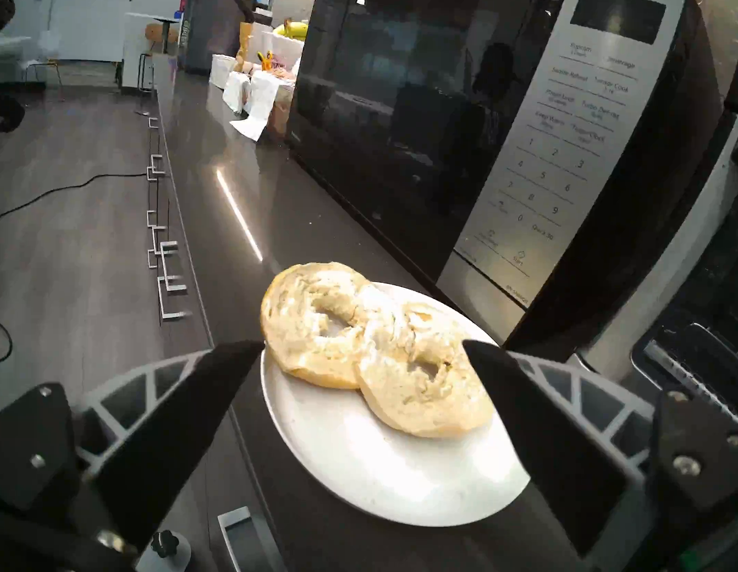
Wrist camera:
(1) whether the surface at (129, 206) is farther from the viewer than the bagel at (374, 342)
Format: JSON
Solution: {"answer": true}
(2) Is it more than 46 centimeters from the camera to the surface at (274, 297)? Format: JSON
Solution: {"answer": false}
